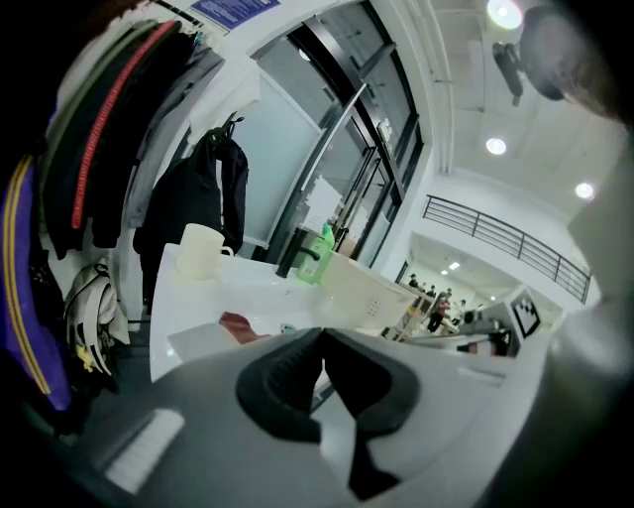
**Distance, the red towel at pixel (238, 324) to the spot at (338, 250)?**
Around 5.9 feet, point to point.

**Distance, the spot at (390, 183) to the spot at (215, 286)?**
Around 9.8 feet, point to point.

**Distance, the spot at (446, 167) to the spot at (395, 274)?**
Around 12.2 feet, point to point.

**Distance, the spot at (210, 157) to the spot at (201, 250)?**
Around 1.1 feet, point to point.

